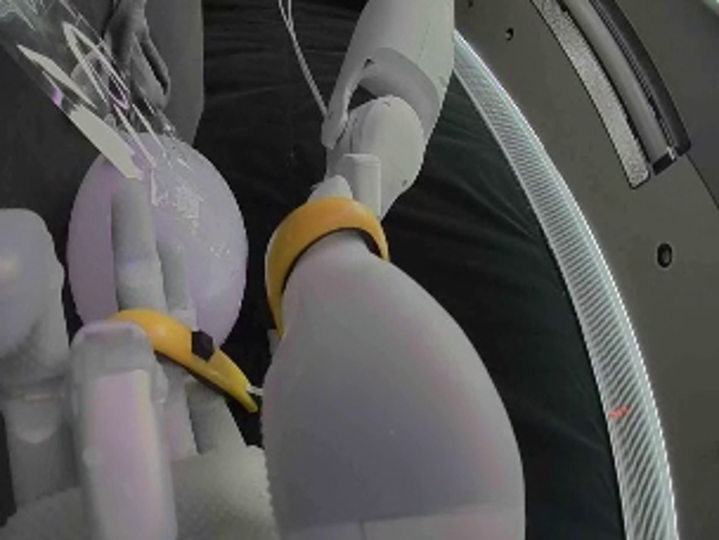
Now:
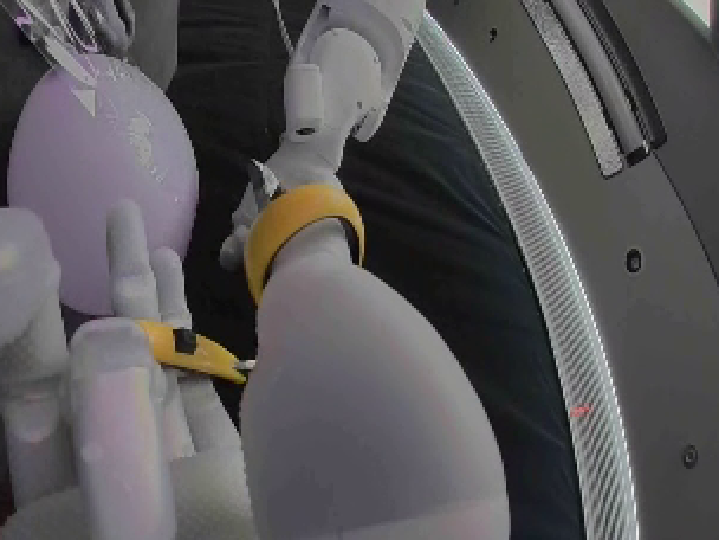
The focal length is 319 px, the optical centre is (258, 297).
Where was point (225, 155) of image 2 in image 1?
[252, 184]
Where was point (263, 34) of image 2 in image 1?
[282, 58]
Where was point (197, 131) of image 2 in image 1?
[229, 170]
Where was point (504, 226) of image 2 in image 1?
[535, 229]
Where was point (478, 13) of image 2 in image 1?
[494, 13]
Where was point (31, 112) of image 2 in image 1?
[88, 199]
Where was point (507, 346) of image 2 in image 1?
[543, 353]
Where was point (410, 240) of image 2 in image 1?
[442, 255]
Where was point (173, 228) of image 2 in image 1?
[231, 299]
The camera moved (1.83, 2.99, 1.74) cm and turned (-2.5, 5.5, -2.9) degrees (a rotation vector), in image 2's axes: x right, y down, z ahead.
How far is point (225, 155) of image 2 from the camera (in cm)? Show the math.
In image 1: (252, 184)
Lens distortion: too large to triangulate
Depth ~ 106.6 cm
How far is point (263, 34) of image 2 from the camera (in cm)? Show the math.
In image 1: (282, 58)
Lens distortion: too large to triangulate
Depth ~ 152.4 cm
